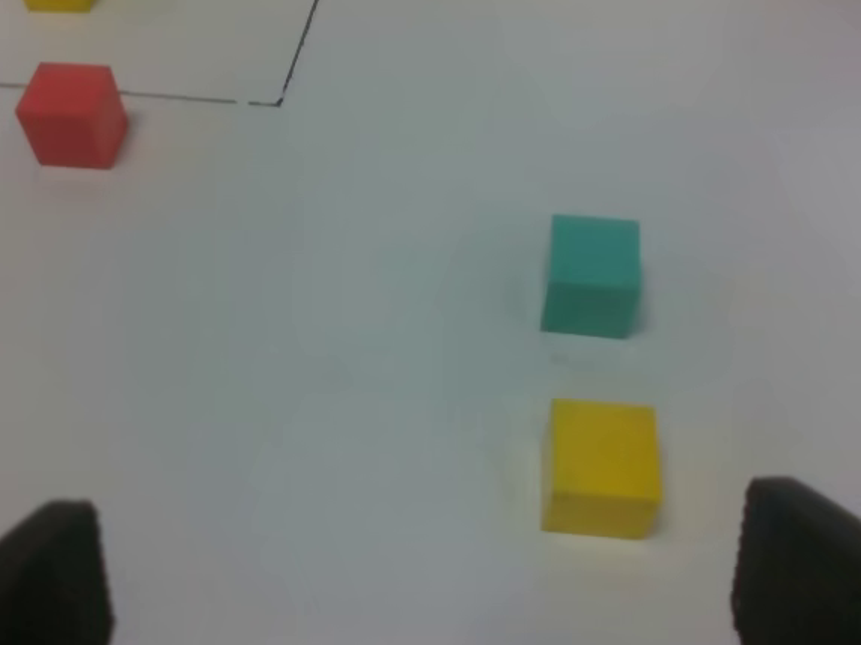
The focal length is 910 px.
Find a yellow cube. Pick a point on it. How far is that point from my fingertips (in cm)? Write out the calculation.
Where the fingertips would meet: pixel (401, 531), depth ~ 12.0 cm
Yellow cube: pixel (601, 451), depth ~ 35.1 cm
Forward = object depth - fingertip depth = 35.1 - 12.0 = 23.1 cm
Right of the fingertips ~ 8.1 cm
Down from the fingertips ~ 2.7 cm
Total distance = sqrt(forward**2 + right**2 + down**2) = sqrt(23.1**2 + 8.1**2 + 2.7**2) = 24.6 cm
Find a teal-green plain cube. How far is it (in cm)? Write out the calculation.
Position in the image: (595, 278)
Opposite edges: (588, 334), (600, 219)
Size in pixels = sqrt((600 - 588)**2 + (334 - 219)**2) = 116 px
Real size ~ 5.3 cm
Distance = focal length * real size / size in pixels = 910 * 5.3 / 116 = 41.6 cm
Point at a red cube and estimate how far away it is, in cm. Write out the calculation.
Position in the image: (69, 110)
Opposite edges: (17, 113), (125, 118)
Size in pixels = sqrt((125 - 17)**2 + (118 - 113)**2) = 108 px
Real size ~ 5.7 cm
Distance = focal length * real size / size in pixels = 910 * 5.7 / 108 = 48.0 cm
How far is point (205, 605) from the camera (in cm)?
35.3
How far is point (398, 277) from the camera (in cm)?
45.2
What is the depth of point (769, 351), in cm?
41.9
